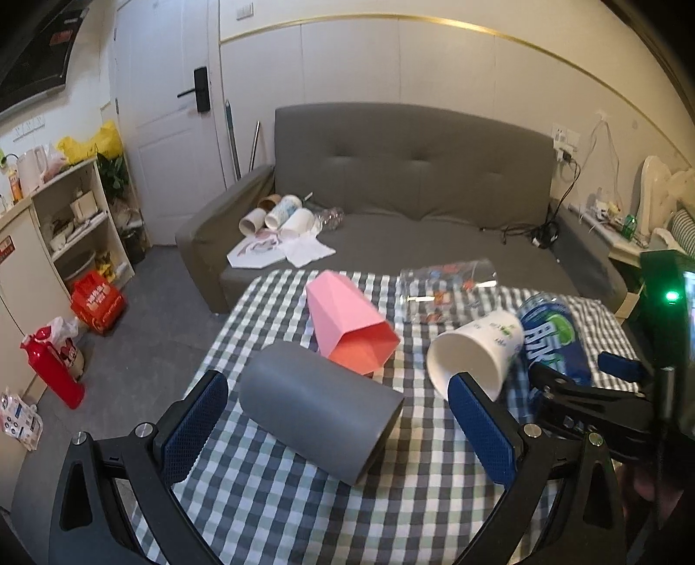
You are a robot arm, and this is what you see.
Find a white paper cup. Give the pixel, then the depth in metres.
<477, 348>, 0.18 m

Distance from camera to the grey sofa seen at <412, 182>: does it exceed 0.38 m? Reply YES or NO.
YES

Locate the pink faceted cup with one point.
<349, 324>

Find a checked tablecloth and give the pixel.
<277, 500>

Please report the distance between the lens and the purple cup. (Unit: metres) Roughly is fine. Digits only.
Can't see any purple cup

